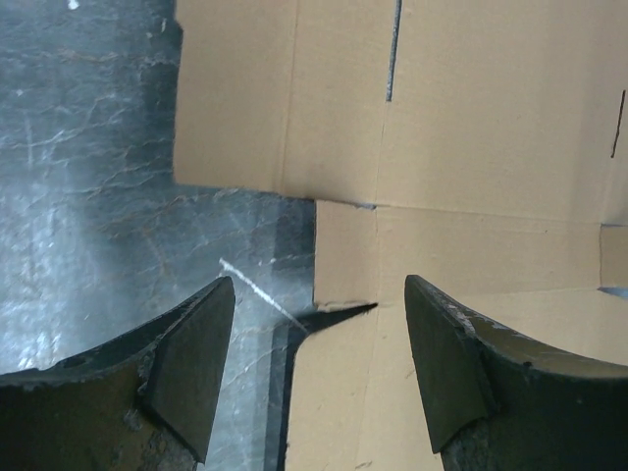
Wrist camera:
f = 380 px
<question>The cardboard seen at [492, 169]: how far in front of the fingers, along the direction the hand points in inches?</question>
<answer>5.0 inches along the approach axis.</answer>
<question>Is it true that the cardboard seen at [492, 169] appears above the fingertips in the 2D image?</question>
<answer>Yes.</answer>
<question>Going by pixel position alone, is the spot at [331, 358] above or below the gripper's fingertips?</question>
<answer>In the frame, the spot at [331, 358] is below the gripper's fingertips.</answer>
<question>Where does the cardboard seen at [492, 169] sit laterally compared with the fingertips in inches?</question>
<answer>Around 5.0 inches right.</answer>
